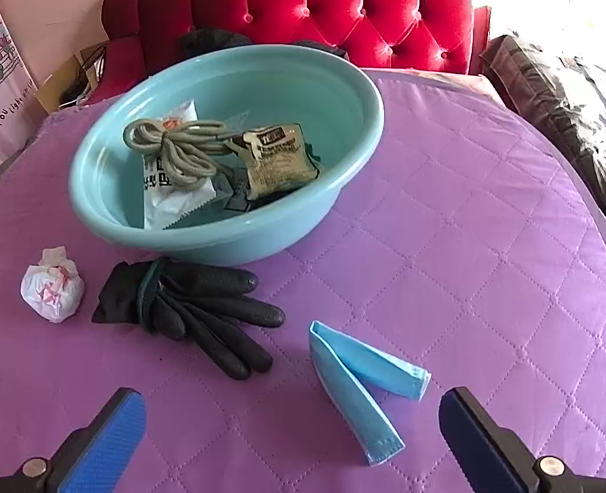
Can you tell if pixel (276, 479) is more than 10 centimeters away from the camera? Answer yes or no.
Answer:
Yes.
Can you tell if pixel (283, 168) is more than 50 centimeters away from the camera? Answer yes or no.
Answer:
No.
Can you tell if pixel (304, 385) is more than 10 centimeters away from the camera? Answer yes or no.
Answer:
Yes.
